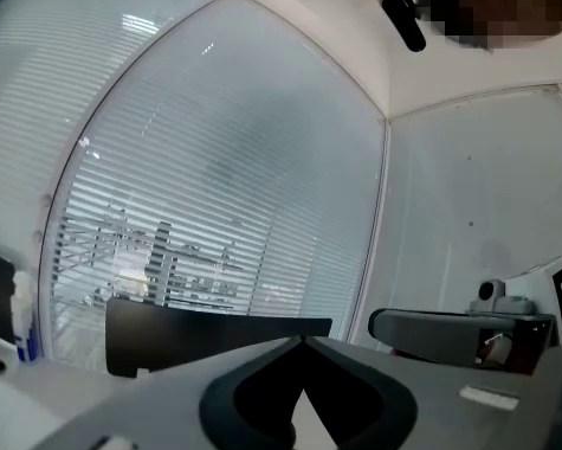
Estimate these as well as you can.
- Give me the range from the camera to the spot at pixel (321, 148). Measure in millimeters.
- It's 702 mm away.
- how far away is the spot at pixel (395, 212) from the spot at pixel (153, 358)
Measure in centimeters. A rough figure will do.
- roughly 113 cm
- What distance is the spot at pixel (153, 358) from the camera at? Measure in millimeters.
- The spot at pixel (153, 358) sits about 345 mm away.
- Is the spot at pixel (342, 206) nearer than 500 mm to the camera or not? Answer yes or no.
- No
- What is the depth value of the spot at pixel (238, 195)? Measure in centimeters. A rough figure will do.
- That's 53 cm.
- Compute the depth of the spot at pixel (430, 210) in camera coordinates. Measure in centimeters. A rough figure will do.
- 67 cm.
